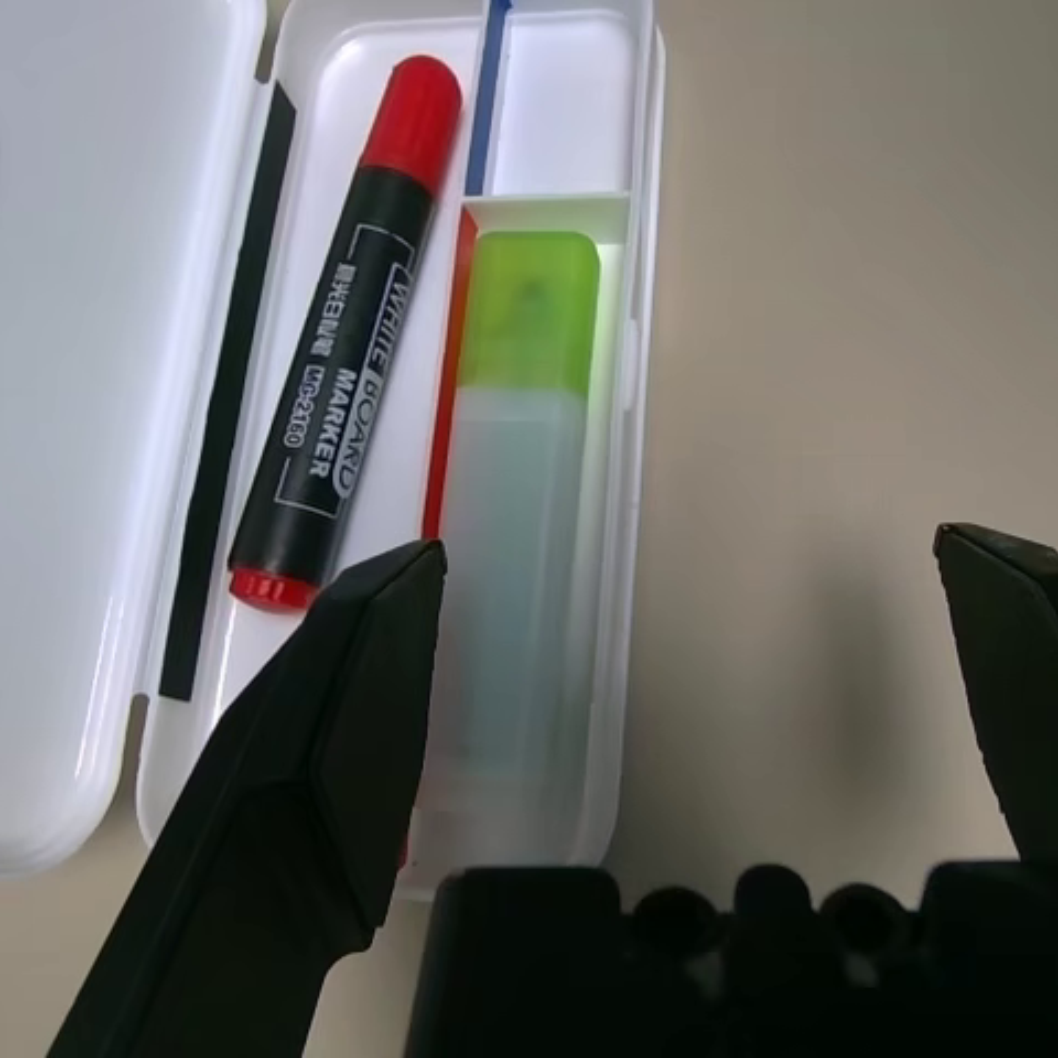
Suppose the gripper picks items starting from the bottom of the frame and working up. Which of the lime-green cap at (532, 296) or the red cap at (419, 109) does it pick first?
the lime-green cap
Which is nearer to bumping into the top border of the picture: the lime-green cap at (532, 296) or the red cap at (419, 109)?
the red cap
